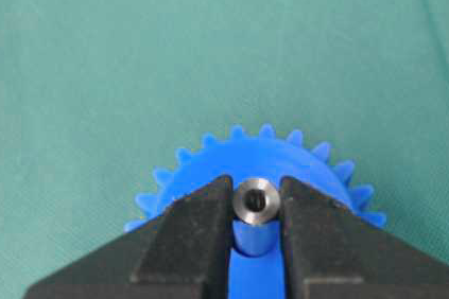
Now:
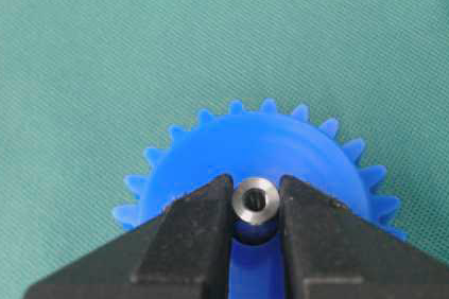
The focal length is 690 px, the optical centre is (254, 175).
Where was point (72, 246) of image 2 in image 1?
hidden
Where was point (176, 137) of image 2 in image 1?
[183, 159]
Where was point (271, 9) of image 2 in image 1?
[273, 42]
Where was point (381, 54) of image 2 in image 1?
[375, 84]
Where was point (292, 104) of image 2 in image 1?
[288, 129]
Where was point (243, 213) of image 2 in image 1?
moved
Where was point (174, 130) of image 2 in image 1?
[181, 153]
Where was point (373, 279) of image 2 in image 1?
on the gripper
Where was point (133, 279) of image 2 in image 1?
on the gripper
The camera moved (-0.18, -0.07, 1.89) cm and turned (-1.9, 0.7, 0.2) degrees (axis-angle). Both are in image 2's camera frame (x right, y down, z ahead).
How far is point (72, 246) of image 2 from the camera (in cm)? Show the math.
Same point in image 1: hidden, so can't triangulate
Estimated depth ≈ 21.6 cm
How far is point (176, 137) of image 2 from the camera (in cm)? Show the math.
Same point in image 1: (183, 159)
Lens distortion: small
With the camera's turn undone = (183, 159) rotated by (1.9, -0.7, -0.2) degrees = (174, 136)
Parallax in x = 174 - 176 = -2 px, too small to triangulate
Estimated depth ≈ 18.9 cm
